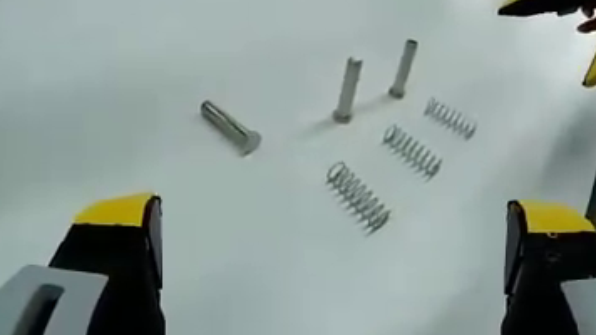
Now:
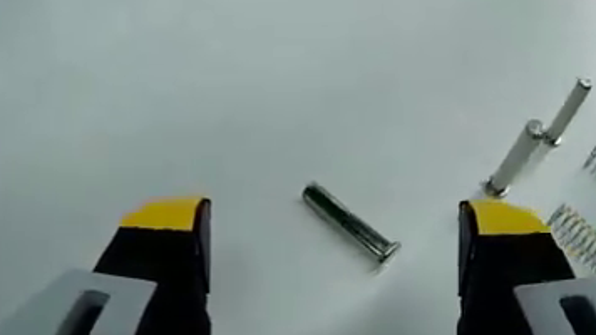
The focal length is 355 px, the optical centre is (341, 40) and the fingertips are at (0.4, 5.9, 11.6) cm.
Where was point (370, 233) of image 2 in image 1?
[243, 128]
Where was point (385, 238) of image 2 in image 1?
[251, 130]
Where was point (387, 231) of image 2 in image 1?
[256, 133]
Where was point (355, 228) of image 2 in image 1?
[234, 126]
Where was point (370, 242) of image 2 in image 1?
[242, 133]
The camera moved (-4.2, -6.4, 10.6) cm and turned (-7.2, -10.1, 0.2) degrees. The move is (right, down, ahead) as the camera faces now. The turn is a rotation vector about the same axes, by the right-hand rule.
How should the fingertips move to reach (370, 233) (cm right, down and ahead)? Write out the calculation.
In image 1: (243, 128)
Lens distortion: too large to triangulate
Depth by eye ~ 15.7 cm
Right of the camera ~ 1.4 cm
Down from the camera ~ 9.6 cm
From the fingertips = (right, down, depth) - fingertips = (1.4, 9.6, 15.7) - (0.4, 5.9, 11.6) = (1.0, 3.7, 4.1) cm
If I closed now, would that point be between the fingertips? no
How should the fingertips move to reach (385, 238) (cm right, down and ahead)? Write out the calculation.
In image 1: (251, 130)
Lens distortion: too large to triangulate
Depth by eye ~ 15.7 cm
Right of the camera ~ 2.2 cm
Down from the camera ~ 9.9 cm
From the fingertips = (right, down, depth) - fingertips = (2.2, 9.9, 15.7) - (0.4, 5.9, 11.6) = (1.8, 4.0, 4.1) cm
If I closed now, would that point be between the fingertips? no
